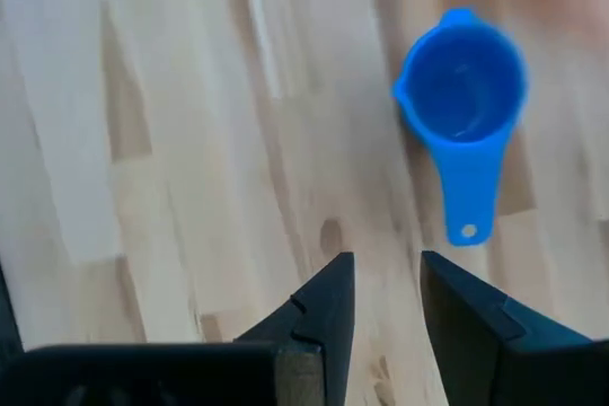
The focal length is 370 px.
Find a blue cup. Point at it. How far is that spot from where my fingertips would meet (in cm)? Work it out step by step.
Where the fingertips would meet: at (393, 267), depth ≈ 10.9 cm
Blue cup: at (460, 96), depth ≈ 26.3 cm
Forward = object depth − fingertip depth = 26.3 − 10.9 = 15.4 cm
Right of the fingertips ≈ 6.4 cm
Down from the fingertips ≈ -9.6 cm
Distance = √(forward² + right² + down²) = √(15.4² + 6.4² + (-9.6)²) = 19.2 cm
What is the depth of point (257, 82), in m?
0.267
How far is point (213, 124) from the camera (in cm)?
26.9
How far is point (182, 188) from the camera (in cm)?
27.1
